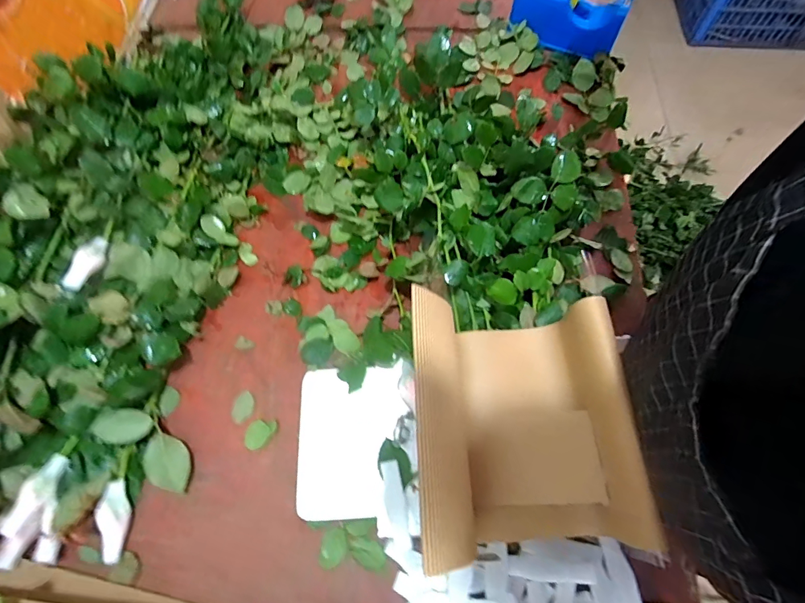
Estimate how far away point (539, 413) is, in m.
0.311
